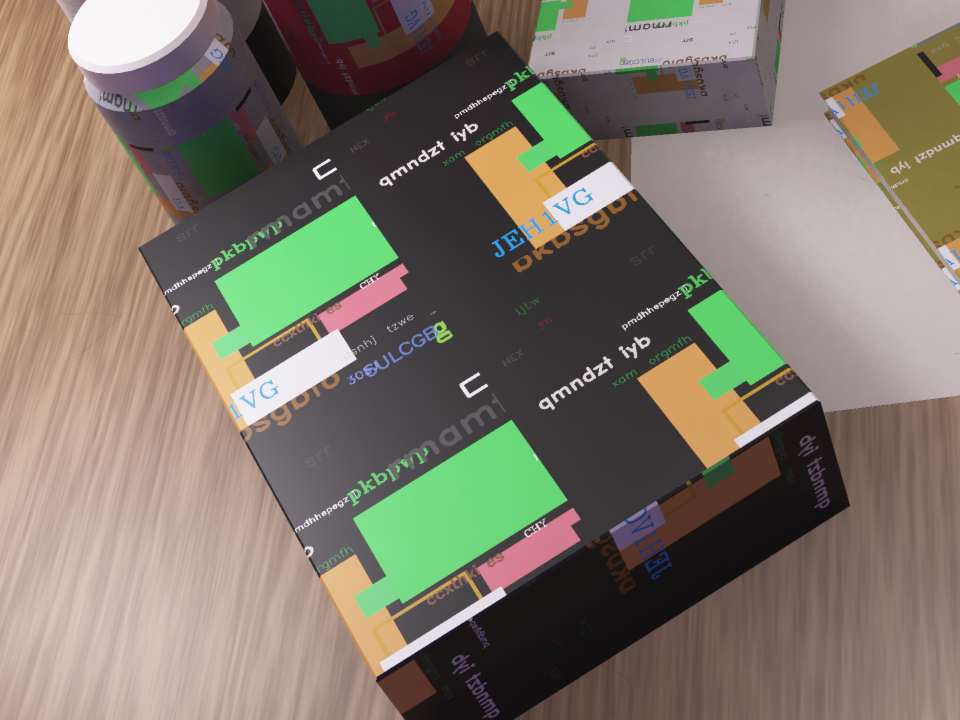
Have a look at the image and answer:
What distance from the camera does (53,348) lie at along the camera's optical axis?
0.772 meters

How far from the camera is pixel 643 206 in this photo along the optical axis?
0.637 meters

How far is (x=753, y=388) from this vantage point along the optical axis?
0.580 meters

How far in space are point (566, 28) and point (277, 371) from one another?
0.191 metres

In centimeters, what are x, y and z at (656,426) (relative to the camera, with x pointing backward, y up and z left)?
(-58.3, -2.0, -5.4)

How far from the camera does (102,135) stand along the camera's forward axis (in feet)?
2.764

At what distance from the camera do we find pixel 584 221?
641 mm

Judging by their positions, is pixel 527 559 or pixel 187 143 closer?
pixel 527 559

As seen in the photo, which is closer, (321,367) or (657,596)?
(657,596)

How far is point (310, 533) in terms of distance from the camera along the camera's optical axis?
0.598 metres

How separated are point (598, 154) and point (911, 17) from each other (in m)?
0.161

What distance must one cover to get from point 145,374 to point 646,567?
252 mm

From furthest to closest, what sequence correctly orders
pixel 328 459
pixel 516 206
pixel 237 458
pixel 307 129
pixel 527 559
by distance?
1. pixel 307 129
2. pixel 237 458
3. pixel 516 206
4. pixel 328 459
5. pixel 527 559

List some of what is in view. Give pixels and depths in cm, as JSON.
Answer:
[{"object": "box", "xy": [492, 389], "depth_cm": 61.1}]

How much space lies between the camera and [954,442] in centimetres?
62.0

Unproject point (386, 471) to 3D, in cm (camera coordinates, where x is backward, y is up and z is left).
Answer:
(-60.4, -3.6, 3.0)

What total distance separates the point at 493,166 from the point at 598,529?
0.526ft

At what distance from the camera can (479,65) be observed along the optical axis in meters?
0.703
